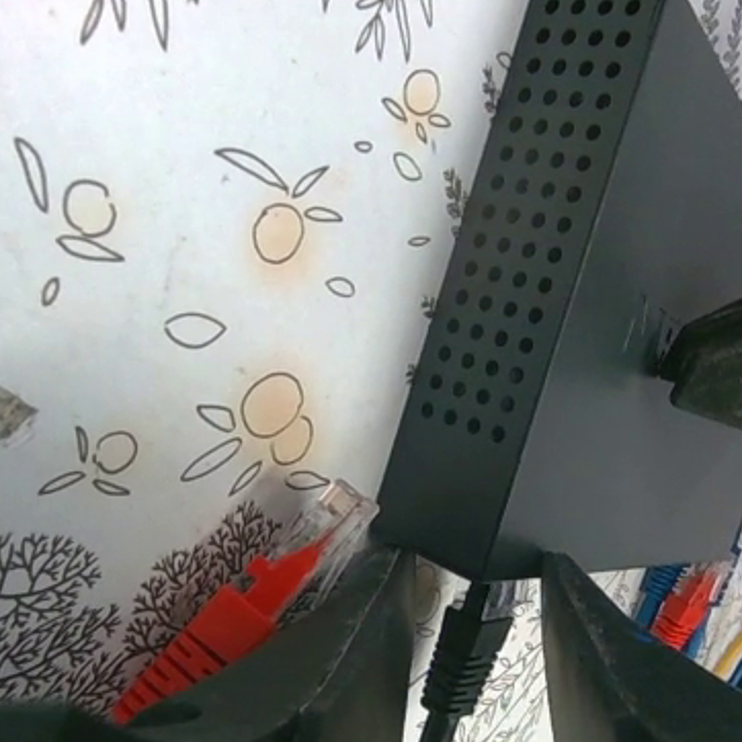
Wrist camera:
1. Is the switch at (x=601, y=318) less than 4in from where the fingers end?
yes
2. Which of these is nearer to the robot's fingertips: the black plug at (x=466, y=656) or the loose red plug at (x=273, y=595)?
black plug
